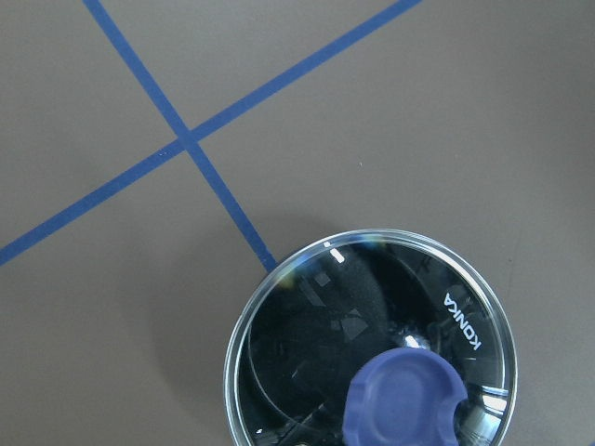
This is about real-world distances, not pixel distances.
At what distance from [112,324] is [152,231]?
0.244 ft

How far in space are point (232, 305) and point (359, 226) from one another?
11.6 centimetres

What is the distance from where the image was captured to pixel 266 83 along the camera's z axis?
1.089 ft

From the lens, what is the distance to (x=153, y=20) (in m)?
0.322

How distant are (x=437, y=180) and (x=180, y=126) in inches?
8.08

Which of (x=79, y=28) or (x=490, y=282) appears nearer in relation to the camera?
(x=79, y=28)

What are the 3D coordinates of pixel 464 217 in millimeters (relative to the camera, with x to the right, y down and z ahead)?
(135, -6, 350)

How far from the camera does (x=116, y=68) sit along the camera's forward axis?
1.046 feet

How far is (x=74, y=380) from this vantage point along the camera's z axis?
1.034 feet

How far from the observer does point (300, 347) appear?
0.922 feet

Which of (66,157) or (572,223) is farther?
(572,223)

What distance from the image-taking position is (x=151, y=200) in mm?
322

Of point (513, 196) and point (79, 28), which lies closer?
point (79, 28)

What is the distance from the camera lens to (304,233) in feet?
1.100

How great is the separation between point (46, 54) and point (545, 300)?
17.10 inches

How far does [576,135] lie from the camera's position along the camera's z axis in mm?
361

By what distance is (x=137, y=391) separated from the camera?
0.320 meters

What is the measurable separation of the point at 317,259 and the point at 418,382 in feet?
0.296

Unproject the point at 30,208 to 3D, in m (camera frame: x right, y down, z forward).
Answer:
(-0.194, -0.012, 0.312)

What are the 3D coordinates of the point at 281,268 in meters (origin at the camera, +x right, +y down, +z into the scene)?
(-0.009, 0.025, 0.250)

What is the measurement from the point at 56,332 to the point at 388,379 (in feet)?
0.798
